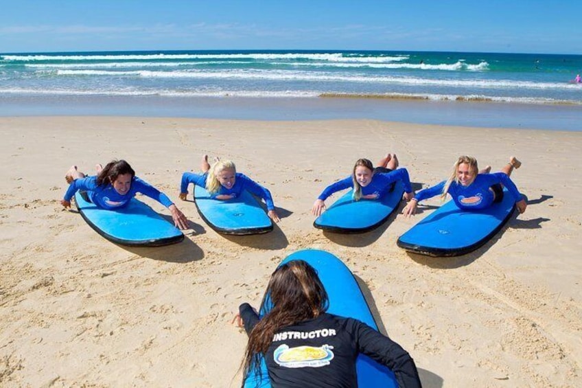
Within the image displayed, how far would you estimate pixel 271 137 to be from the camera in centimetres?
1159

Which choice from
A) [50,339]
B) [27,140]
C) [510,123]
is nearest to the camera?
[50,339]

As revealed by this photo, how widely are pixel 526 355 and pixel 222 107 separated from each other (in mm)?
14861

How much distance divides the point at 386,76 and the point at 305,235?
26.5 m

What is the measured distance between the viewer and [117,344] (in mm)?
3822

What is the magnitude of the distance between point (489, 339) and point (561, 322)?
0.78 m

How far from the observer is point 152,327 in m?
4.07

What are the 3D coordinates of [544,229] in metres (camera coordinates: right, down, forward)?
(3.40, 0.47, 6.20)

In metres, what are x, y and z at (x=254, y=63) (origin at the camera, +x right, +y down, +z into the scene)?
(-3.50, -12.44, 44.03)

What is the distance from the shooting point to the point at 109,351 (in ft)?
12.3

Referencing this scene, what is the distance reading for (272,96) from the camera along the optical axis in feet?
68.2

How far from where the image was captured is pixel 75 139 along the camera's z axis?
36.6ft

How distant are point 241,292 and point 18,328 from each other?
6.48 feet

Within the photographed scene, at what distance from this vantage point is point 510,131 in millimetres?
12742

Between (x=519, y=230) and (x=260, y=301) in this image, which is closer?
(x=260, y=301)

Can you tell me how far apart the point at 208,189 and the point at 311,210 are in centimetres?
151

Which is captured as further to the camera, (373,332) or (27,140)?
(27,140)

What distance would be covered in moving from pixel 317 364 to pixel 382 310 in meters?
2.03

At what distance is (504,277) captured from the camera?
4949 millimetres

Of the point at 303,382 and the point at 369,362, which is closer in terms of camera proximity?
the point at 303,382

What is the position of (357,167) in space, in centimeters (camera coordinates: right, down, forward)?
(93, -36, 640)

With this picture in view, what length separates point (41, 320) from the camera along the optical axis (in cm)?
412

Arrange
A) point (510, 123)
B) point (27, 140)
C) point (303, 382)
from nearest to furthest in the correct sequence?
point (303, 382)
point (27, 140)
point (510, 123)
